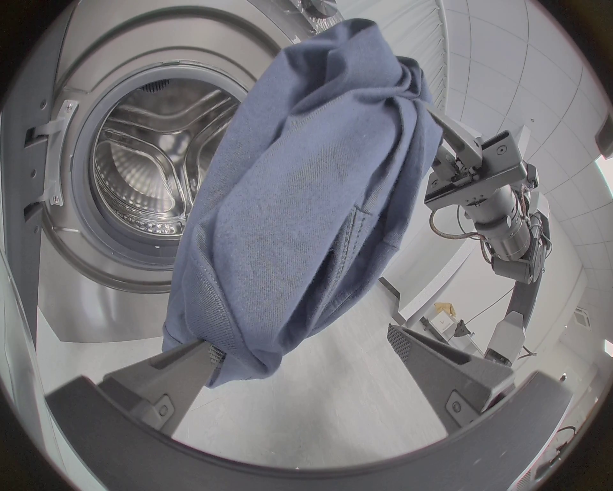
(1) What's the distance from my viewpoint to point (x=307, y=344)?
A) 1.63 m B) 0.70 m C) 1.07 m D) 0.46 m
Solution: B
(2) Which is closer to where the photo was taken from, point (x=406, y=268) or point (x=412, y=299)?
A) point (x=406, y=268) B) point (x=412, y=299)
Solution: B
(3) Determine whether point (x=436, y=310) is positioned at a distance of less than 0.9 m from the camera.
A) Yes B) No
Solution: B
